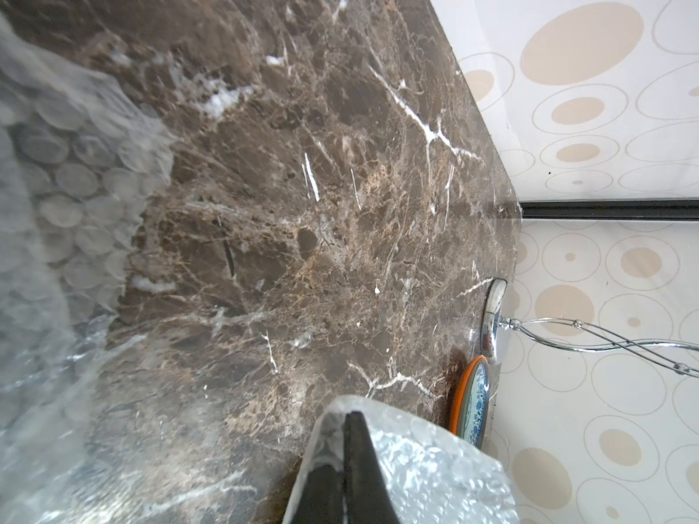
(1) Give the 3D distance separating the spot at pixel (522, 181) and the orange plate near (460, 394). A rough figure will do.
Solution: 46 cm
(2) Which has the larger depth value, the orange plate near (460, 394) or the spot at pixel (0, 112)?
Solution: The orange plate near (460, 394)
(3) Looking at this photo, what's the depth of the spot at pixel (624, 120)? A rough figure will do.
Solution: 42 cm
(4) Which is further into the scene, the spot at pixel (532, 34) or the spot at pixel (97, 136)?
Solution: The spot at pixel (532, 34)
(5) Looking at this photo, what's the depth of the spot at pixel (547, 386)? A rough figure will do.
Solution: 65 cm
(6) Please report the distance between the lens and the spot at pixel (522, 181). A rough figure will do.
Solution: 63 cm
(7) I'd like the distance from the camera to the spot at pixel (652, 328). A rough figure will do.
Solution: 58 cm
